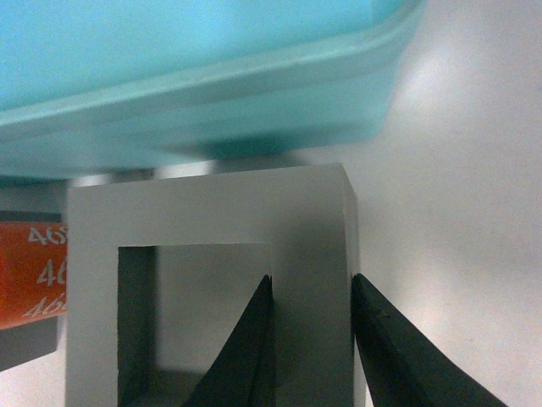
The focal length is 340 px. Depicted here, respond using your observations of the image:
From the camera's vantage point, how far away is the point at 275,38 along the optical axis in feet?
0.60

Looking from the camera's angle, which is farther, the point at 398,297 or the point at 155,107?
the point at 398,297

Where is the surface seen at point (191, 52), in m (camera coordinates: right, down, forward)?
(-0.047, -0.091, 0.197)

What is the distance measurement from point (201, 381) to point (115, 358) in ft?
0.18

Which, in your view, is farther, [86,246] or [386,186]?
[386,186]

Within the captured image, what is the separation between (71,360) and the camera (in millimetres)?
107

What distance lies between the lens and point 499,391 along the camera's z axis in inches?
5.68

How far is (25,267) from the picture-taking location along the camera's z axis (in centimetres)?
13.7

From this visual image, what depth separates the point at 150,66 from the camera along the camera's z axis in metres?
0.21

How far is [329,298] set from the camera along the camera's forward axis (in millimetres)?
87

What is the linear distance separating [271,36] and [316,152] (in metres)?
0.07

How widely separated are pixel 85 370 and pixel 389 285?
0.13 meters

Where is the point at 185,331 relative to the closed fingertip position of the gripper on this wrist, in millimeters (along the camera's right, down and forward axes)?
(-37, 19, 12)

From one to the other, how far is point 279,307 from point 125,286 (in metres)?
0.05

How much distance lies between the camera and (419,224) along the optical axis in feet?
0.52

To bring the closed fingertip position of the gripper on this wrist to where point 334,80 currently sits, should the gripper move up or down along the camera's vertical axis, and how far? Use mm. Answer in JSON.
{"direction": "up", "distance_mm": 55}

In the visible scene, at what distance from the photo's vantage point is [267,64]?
0.08 metres

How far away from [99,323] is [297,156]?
11.8cm

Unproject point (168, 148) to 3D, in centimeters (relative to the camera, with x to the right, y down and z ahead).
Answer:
(-4.6, -2.7, 15.2)

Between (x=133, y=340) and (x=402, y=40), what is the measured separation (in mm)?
114

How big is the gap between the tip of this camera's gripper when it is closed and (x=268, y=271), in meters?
0.01

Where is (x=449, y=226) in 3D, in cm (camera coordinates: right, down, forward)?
(8.1, 0.9, 15.3)

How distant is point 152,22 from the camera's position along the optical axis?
0.21 metres

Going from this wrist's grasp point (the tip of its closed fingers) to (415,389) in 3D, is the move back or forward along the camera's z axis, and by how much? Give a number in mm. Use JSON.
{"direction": "back", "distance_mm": 38}

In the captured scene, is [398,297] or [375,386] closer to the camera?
[375,386]

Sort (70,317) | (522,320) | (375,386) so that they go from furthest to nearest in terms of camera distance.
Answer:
(522,320)
(70,317)
(375,386)

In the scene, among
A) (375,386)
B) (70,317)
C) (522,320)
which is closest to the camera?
(375,386)
